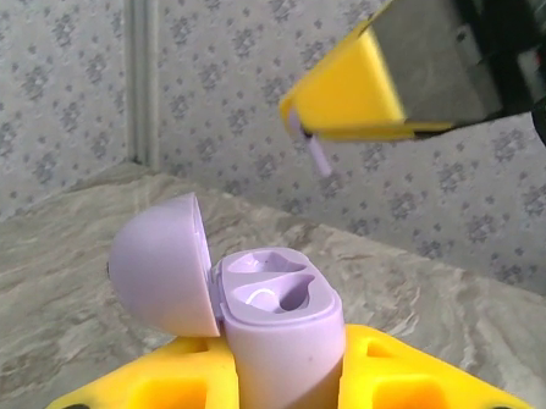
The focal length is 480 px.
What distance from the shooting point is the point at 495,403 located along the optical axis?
2.51 inches

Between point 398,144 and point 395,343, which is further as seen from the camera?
point 398,144

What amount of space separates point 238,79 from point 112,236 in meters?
0.314

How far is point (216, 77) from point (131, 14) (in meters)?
0.173

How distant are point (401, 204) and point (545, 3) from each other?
578mm

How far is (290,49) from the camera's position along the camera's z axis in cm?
70.6

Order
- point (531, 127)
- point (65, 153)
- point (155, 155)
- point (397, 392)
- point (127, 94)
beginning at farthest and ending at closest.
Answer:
point (155, 155) > point (127, 94) > point (65, 153) > point (531, 127) > point (397, 392)

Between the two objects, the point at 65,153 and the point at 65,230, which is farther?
the point at 65,153

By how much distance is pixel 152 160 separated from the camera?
2.936ft

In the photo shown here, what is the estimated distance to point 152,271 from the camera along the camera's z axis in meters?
0.076

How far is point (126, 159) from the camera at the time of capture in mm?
881

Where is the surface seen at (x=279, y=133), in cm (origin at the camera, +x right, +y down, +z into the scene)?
(1.0, -11.5, 77.1)

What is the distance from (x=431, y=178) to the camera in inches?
27.26

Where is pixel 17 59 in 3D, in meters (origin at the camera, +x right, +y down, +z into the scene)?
(-0.334, -0.190, 0.618)

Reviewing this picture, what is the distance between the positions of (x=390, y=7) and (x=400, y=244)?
62.4 centimetres

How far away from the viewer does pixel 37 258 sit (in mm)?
583

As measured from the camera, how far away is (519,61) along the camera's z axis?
17.5 cm

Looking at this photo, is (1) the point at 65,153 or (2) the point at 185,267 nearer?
(2) the point at 185,267

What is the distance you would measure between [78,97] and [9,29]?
6.01 inches

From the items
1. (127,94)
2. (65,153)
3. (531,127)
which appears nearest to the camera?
(531,127)

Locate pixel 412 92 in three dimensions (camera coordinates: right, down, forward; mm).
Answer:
(50, -41, 170)

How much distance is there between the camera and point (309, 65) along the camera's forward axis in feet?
2.306

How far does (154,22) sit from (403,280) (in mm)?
564
